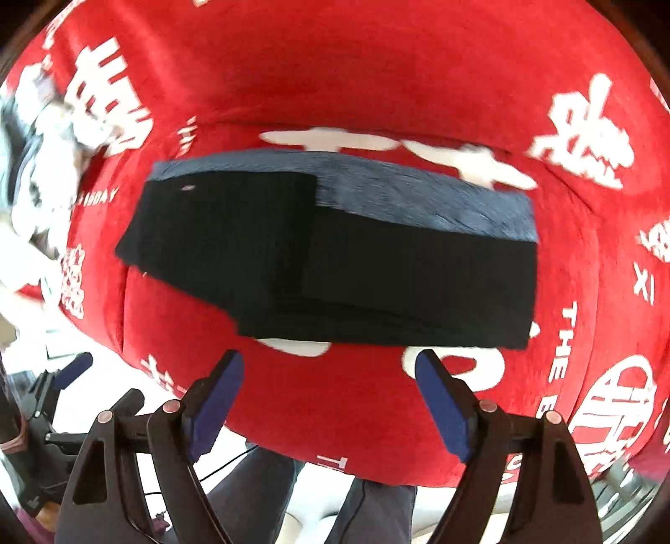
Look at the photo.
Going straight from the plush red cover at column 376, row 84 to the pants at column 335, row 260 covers 18.9 cm.
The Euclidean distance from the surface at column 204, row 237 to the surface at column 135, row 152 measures 36.3 cm.
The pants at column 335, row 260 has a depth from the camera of 23.3 cm.
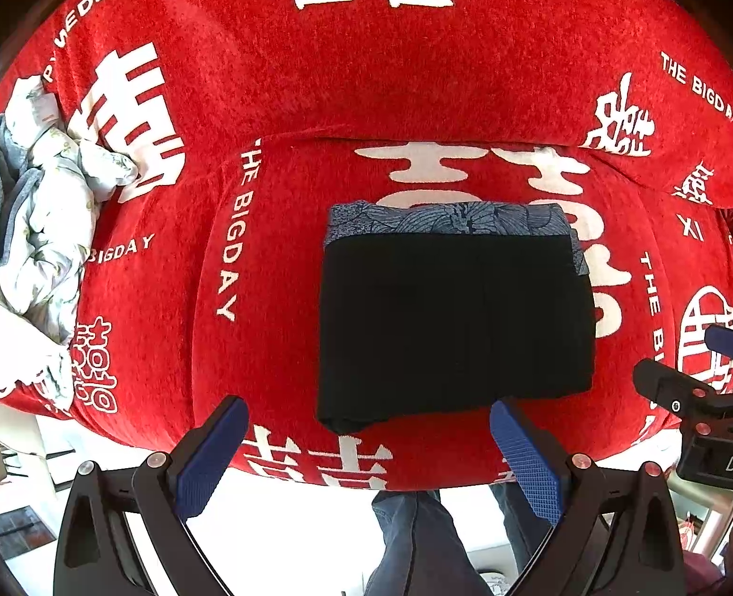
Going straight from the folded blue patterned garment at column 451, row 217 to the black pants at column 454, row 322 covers 9.4 cm.
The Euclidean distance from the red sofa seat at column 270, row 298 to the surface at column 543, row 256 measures 29.9 cm.
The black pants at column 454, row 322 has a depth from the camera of 24.3 cm.
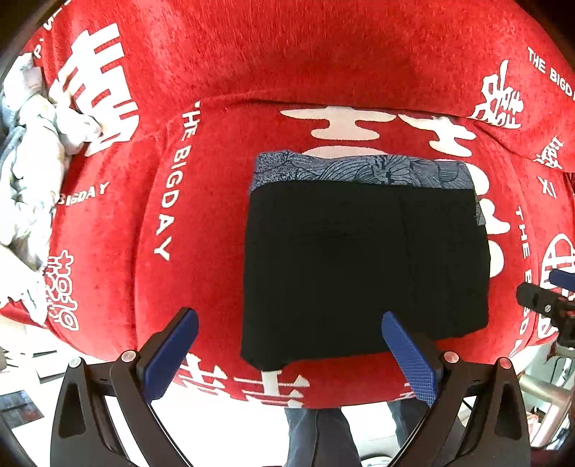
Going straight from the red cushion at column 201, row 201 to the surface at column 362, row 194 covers 20.9 cm.
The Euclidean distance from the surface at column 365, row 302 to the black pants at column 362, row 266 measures 3.2 cm.
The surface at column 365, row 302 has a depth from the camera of 18.2 cm.
